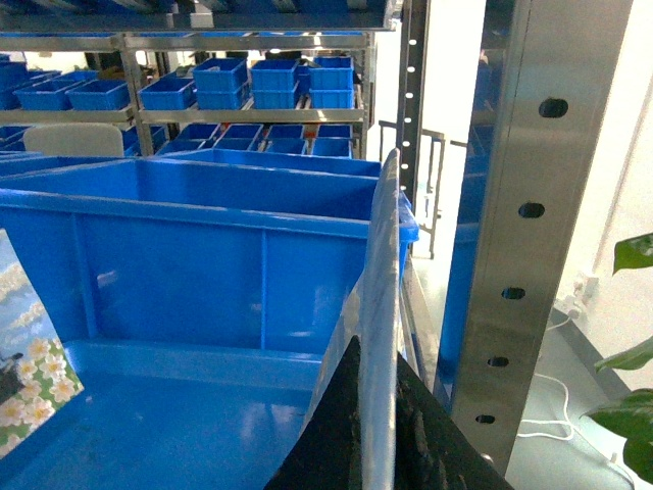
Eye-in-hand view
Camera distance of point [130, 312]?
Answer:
17.2 in
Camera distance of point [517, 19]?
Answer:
7.2 in
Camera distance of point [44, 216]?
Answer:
15.9 in
